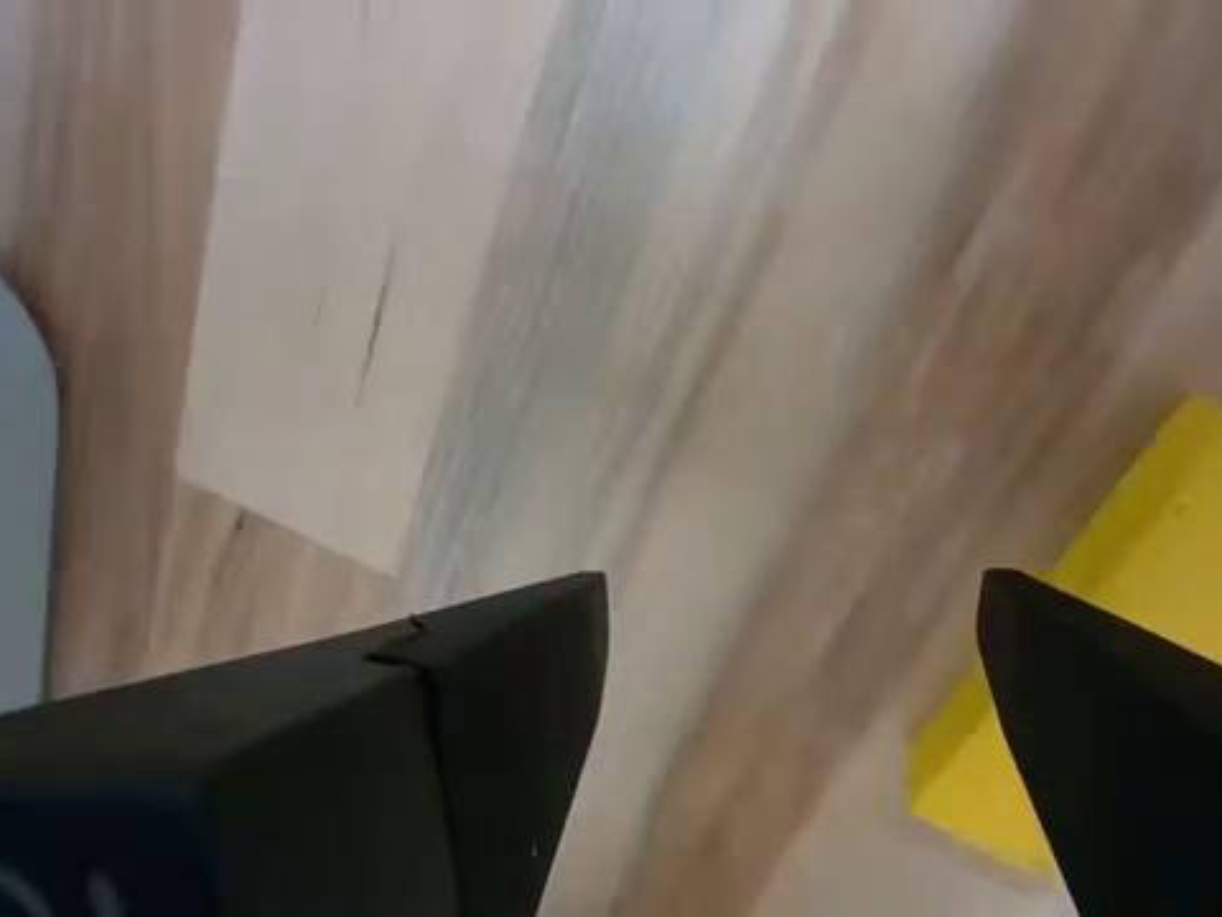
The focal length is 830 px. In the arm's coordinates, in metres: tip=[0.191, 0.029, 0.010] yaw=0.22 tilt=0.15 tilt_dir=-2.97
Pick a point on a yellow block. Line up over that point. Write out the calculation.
Yellow block: at (1192, 599)
Spot straight below the gripper: (802, 539)
Error right in the image: about 0.056 m
Error up in the image: about -0.003 m
Image right, in the arm's axes = (cos(yaw), sin(yaw)) = (cos(0.22), sin(0.22)) = (0.976, 0.218)
Image up, in the arm's axes = (-sin(yaw), cos(yaw)) = (-0.218, 0.976)
Move = error right * image right + error up * image up = 0.056 * (0.976, 0.218) + (-0.003) * (-0.218, 0.976) = (0.055, 0.009) m
New position = tip + move = (0.191, 0.029) + (0.055, 0.009) = (0.246, 0.038) m
Distance to move = sqrt(0.055^2 + 0.009^2) = 0.056 m
Lined up already (within 0.02 m)? 0.056 >= 0.02, so no
